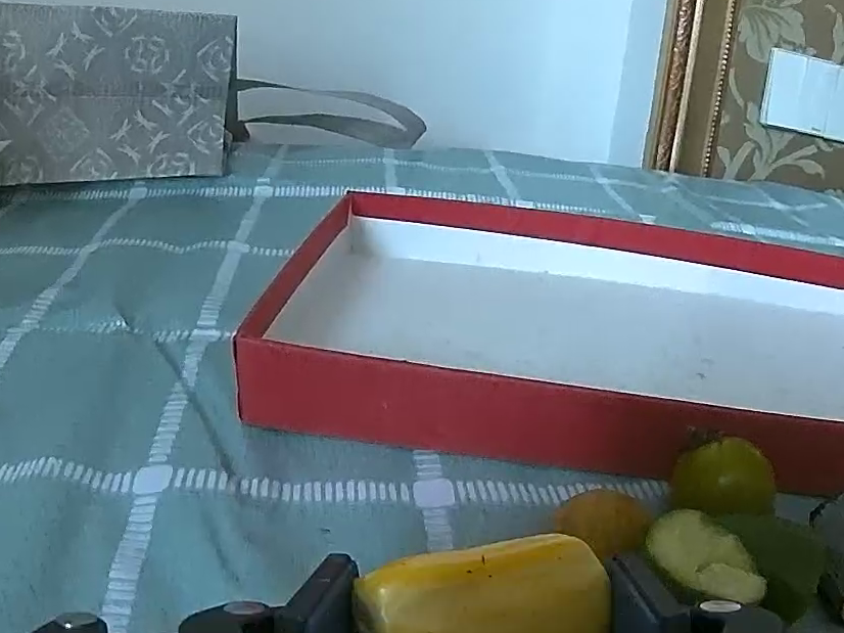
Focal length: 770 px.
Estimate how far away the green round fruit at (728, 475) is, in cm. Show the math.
Real span ≈ 3.2 cm
Opposite edges: (671, 475), (774, 475)
Apparent span = 774 − 671 = 103 px
Distance = focal length × real span / apparent span = 770 × 3.2 / 103 = 23.9 cm
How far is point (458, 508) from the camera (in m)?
0.24
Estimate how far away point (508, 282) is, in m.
0.40
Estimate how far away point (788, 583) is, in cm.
18.9
